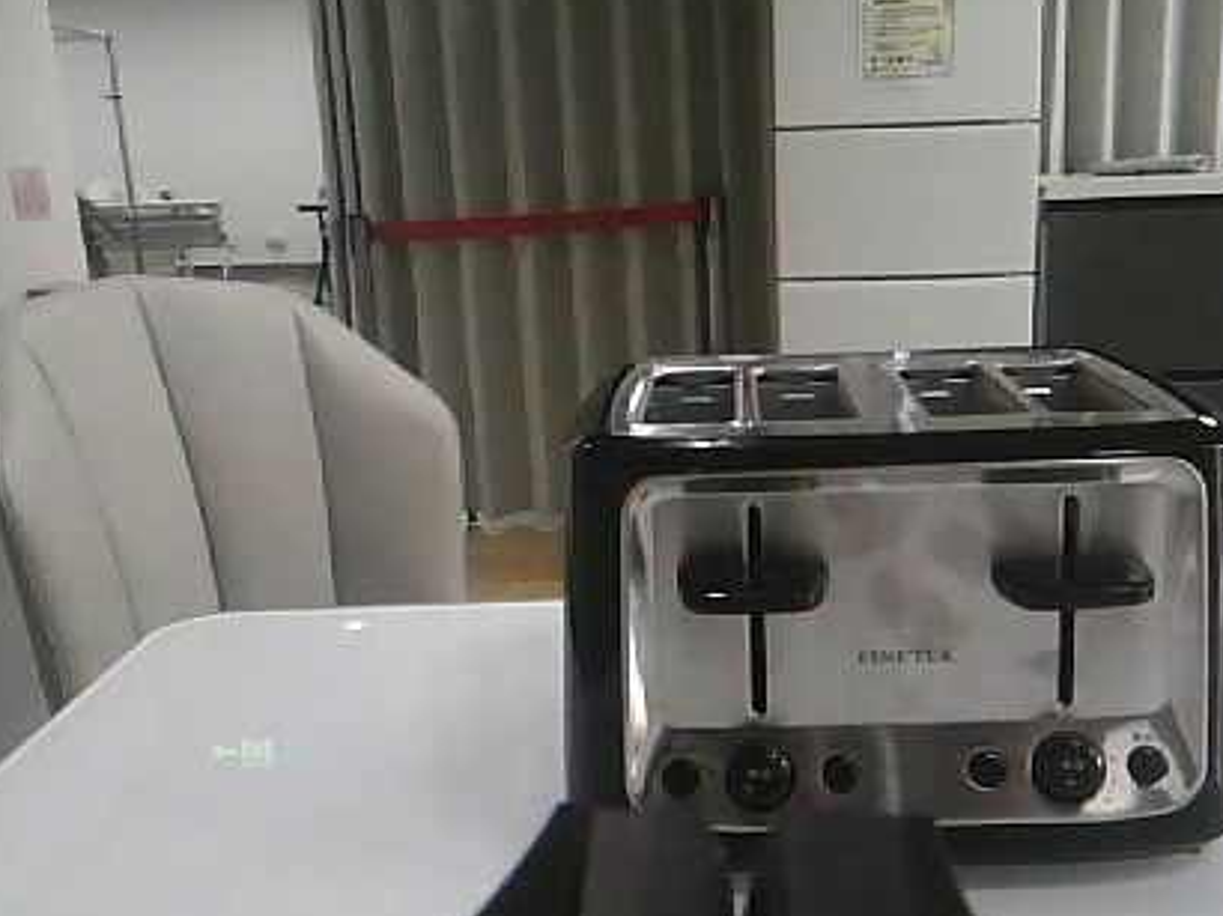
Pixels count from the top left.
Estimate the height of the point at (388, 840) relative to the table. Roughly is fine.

0 in

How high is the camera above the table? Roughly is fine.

11 in

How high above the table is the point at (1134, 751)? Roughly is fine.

2 in

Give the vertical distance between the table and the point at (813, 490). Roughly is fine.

6 in

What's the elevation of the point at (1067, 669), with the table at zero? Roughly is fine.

3 in

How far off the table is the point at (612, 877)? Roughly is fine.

9 in

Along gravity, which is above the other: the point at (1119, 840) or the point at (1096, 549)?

the point at (1096, 549)

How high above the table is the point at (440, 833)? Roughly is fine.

0 in

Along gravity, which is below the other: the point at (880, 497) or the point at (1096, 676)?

the point at (1096, 676)

